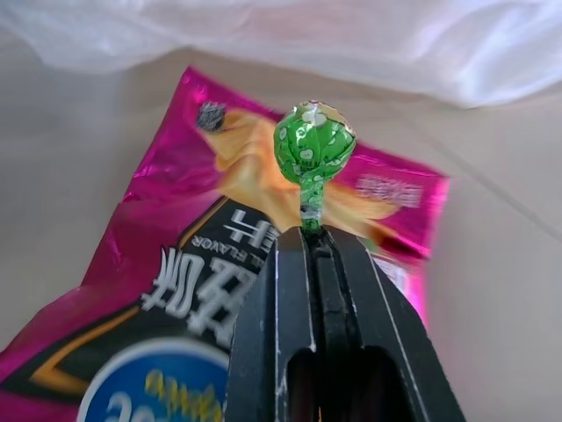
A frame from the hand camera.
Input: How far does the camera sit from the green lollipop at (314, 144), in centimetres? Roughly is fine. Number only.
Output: 9
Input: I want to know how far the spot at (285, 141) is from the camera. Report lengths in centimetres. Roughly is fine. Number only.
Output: 9
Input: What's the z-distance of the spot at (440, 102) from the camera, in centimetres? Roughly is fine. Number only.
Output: 18
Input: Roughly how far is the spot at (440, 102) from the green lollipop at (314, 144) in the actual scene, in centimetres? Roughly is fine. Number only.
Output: 13
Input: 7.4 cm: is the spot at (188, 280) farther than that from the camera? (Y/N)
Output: Y
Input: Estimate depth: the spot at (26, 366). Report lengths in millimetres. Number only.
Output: 91
